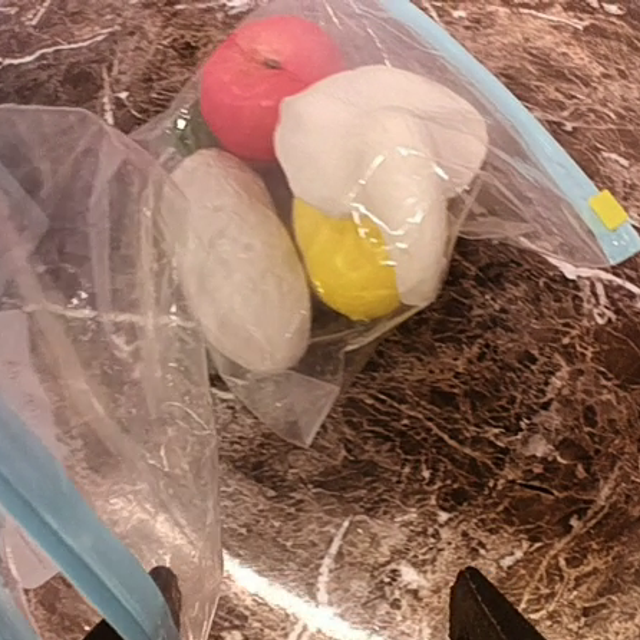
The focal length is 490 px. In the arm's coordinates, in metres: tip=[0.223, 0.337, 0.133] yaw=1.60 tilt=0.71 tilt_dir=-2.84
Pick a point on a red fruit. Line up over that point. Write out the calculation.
Red fruit: at (274, 56)
Spot straight below the gripper: (378, 523)
Error right in the picture ≈ -0.029 m
Error up in the picture ≈ 0.202 m
Picture right, in the arm's axes = (cos(yaw), sin(yaw)) = (cos(1.60), sin(1.60)) = (-0.029, 1.000)
Picture up, in the arm's axes = (-sin(yaw), cos(yaw)) = (-1.000, -0.029)
Move = error right · picture right + error up · picture up = -0.029 · (-0.029, 1.000) + 0.202 · (-1.000, -0.029) = (-0.201, -0.035) m
New position = tip + move = (0.223, 0.337) + (-0.201, -0.035) = (0.022, 0.302) m
Length of the move = √((-0.201)² + (-0.035)²) = 0.204 m
Lined up before the move (within 0.02 m)? 0.204 ≥ 0.02, so no
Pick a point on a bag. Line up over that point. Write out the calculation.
Bag: at (342, 122)
Spot straight below the gripper: (378, 523)
Error right in the picture ≈ 0.002 m
Error up in the picture ≈ 0.144 m
Picture right, in the arm's axes = (cos(yaw), sin(yaw)) = (cos(1.60), sin(1.60)) = (-0.029, 1.000)
Picture up, in the arm's axes = (-sin(yaw), cos(yaw)) = (-1.000, -0.029)
Move = error right · picture right + error up · picture up = 0.002 · (-0.029, 1.000) + 0.144 · (-1.000, -0.029) = (-0.144, -0.002) m
New position = tip + move = (0.223, 0.337) + (-0.144, -0.002) = (0.079, 0.335) m
Length of the move = √((-0.144)² + (-0.002)²) = 0.144 m
Lined up before the move (within 0.02 m)? 0.144 ≥ 0.02, so no
